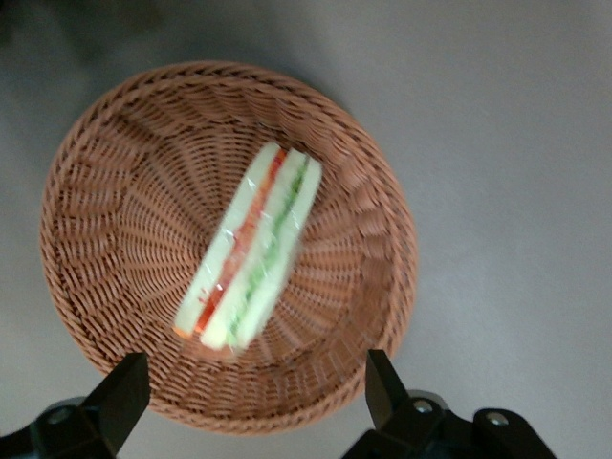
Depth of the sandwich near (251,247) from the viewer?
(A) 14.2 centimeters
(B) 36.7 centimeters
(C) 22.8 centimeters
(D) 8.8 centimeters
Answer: (C) 22.8 centimeters
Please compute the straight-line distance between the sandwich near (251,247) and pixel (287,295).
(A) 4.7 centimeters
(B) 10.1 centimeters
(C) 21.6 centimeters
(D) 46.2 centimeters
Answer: (B) 10.1 centimeters
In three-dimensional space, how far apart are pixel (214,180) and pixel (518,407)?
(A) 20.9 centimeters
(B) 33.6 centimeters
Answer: (B) 33.6 centimeters
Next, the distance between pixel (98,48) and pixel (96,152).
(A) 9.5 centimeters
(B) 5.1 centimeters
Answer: (A) 9.5 centimeters
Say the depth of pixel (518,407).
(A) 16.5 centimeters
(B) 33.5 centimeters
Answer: (B) 33.5 centimeters
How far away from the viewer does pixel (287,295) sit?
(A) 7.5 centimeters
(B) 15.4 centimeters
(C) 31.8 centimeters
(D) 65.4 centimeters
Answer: (C) 31.8 centimeters
